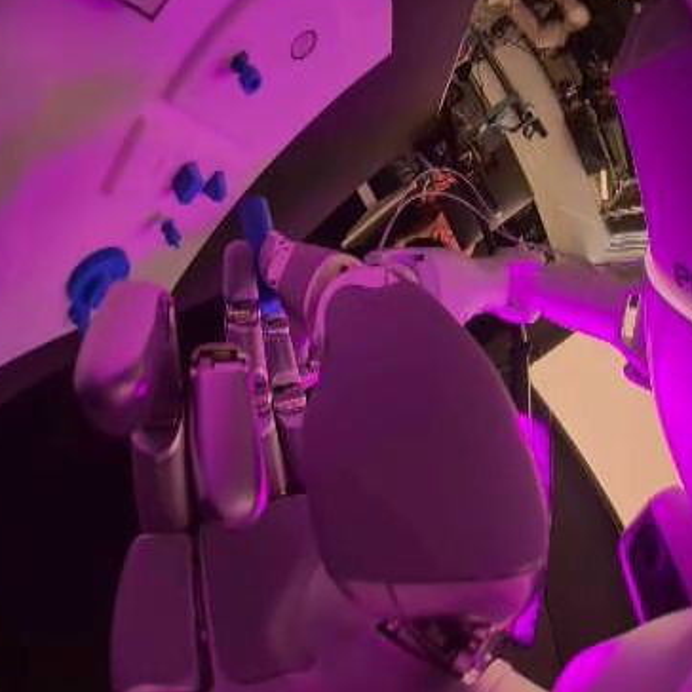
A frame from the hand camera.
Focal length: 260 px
How far does the camera sit from pixel (453, 280) (mm)? Roughly is fine. Spell it out. three hundred eighty-eight millimetres
Which one is closer to the lens, pixel (202, 145) or pixel (244, 145), in this image? pixel (202, 145)
Now determine: pixel (109, 269) or pixel (561, 310), which is farther from the camera? pixel (561, 310)
Can you tell if pixel (232, 80) is closer to the camera than pixel (181, 187)? yep
Any idea how far pixel (453, 280) is from pixel (202, 145) (mm)? Roughly is fine. Spell it out. three hundred seventy millimetres
